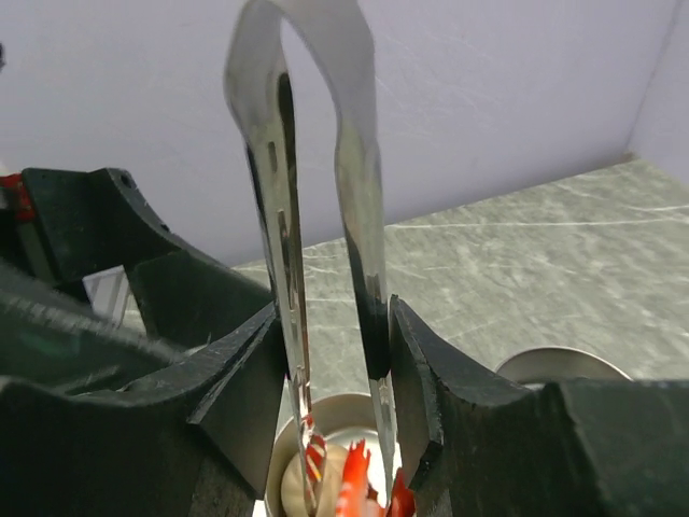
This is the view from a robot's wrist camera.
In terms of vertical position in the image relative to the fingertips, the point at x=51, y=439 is further down.
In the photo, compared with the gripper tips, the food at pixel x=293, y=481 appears lower.
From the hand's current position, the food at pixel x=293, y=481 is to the left.
